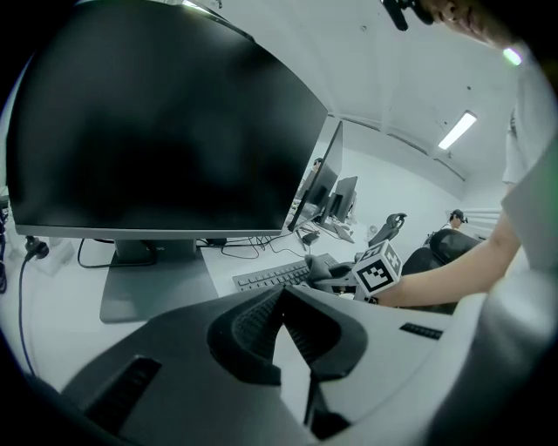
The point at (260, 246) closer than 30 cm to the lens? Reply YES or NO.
NO

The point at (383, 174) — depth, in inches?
About 109.4 in from the camera.

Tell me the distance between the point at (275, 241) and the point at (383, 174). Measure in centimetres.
370.9 cm

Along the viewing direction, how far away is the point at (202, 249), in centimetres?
It's 33.1 cm away.

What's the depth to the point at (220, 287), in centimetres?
Maybe 24.9 cm.

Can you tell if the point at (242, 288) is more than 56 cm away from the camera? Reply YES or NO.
NO

